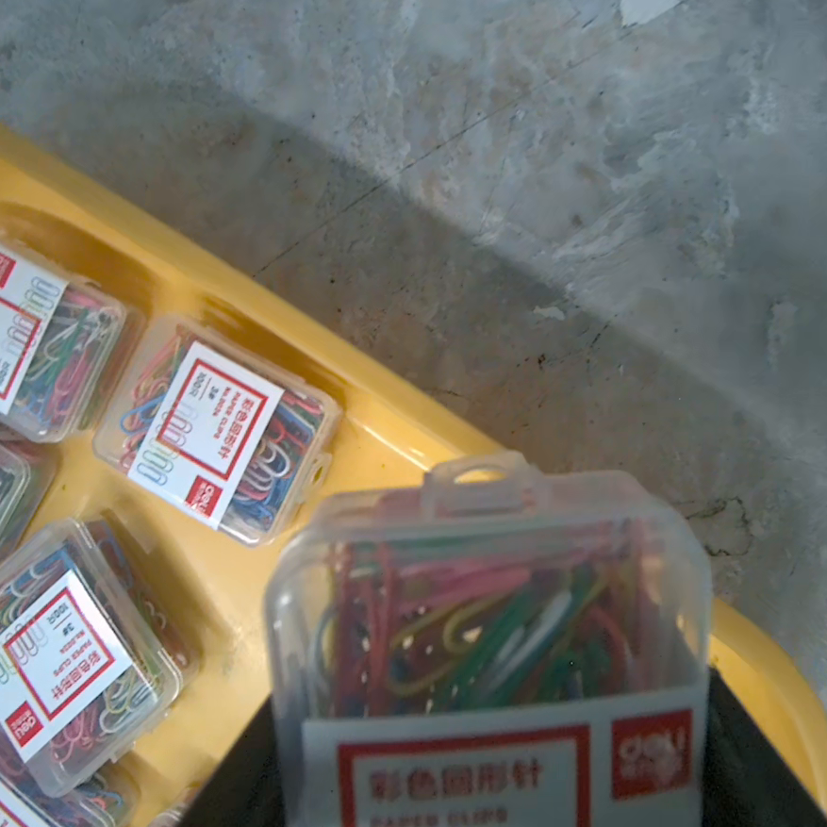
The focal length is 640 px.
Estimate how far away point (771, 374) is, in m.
0.225
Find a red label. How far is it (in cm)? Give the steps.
Position in the image: (650, 743)
Edge pixels: (611, 755), (690, 753)
Size in the image = √((690 - 611)² + (755 - 753)²) = 79 px
True size ≈ 1.0 cm
Depth = focal length × true size / size in the image = 640 × 1.0 / 79 = 8.1 cm
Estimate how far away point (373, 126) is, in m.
0.242
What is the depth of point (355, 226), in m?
0.240
